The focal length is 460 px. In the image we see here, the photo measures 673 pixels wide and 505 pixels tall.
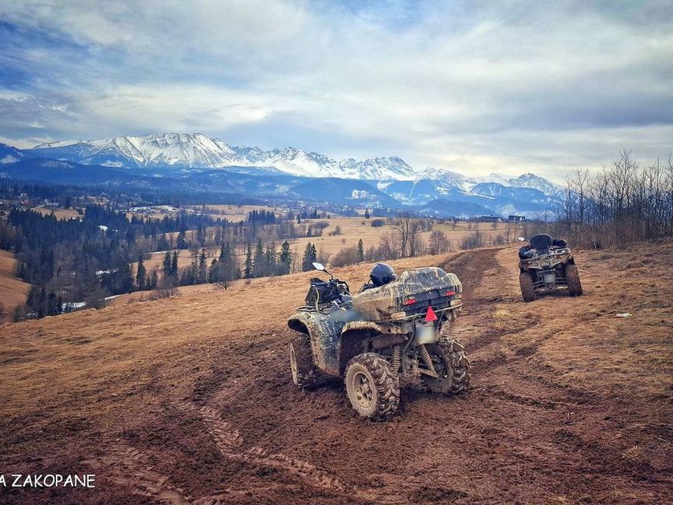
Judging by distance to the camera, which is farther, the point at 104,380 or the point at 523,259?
the point at 523,259

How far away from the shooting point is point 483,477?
18.4ft

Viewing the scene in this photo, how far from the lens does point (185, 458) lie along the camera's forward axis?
7.07m

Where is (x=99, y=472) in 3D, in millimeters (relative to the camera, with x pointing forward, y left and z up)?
(6874, 3469, -3228)

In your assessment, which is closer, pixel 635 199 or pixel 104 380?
pixel 104 380

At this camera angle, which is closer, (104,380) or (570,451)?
(570,451)

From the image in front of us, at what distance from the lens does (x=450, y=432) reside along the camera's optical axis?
22.5 feet

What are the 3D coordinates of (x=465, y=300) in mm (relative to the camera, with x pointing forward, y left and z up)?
(19062, -5466, -2039)

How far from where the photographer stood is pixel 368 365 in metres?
7.26

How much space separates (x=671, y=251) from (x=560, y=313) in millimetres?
13258

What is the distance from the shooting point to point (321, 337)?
859cm

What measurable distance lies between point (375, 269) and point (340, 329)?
4.86ft

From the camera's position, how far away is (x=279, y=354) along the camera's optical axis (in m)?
12.6

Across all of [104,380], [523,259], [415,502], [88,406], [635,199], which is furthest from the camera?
[635,199]

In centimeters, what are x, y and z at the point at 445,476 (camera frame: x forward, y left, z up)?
(573, -138, -284)

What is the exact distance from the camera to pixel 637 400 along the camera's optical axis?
6985 millimetres

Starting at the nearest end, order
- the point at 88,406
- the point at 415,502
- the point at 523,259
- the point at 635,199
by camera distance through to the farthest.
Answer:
1. the point at 415,502
2. the point at 88,406
3. the point at 523,259
4. the point at 635,199

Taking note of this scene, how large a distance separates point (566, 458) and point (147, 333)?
1677 cm

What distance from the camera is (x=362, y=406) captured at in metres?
7.56

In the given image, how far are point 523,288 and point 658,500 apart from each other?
1252 cm

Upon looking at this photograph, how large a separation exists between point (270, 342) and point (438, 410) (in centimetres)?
769

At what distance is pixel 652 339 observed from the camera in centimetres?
968

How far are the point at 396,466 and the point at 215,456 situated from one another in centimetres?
281
